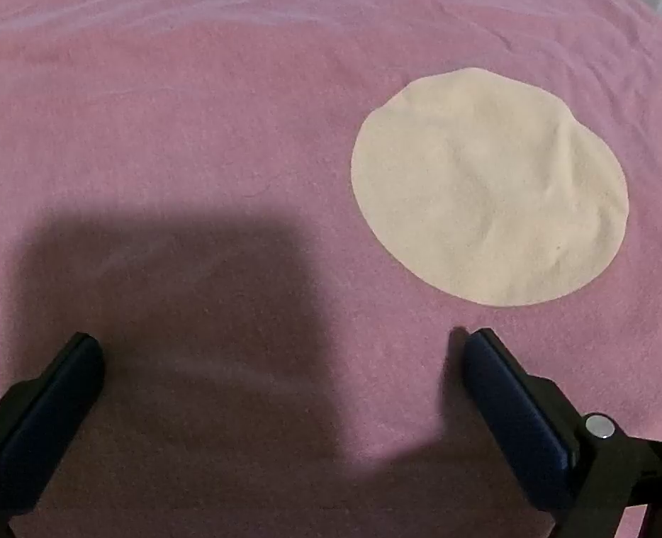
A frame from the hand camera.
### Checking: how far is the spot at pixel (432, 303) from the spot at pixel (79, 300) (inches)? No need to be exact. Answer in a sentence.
The segment joining the spot at pixel (432, 303) and the spot at pixel (79, 300) has a length of 4 in.

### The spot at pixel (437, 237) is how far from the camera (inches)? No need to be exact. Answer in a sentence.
Looking through the camera, the spot at pixel (437, 237) is about 5 in away.

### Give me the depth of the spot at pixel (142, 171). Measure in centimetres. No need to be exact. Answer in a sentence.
The range from the camera to the spot at pixel (142, 171) is 12 cm.

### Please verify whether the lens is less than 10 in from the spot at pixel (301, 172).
Yes.

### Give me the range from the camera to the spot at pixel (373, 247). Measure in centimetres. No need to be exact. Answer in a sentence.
Looking through the camera, the spot at pixel (373, 247) is about 13 cm away.

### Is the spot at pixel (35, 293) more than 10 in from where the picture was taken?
No.

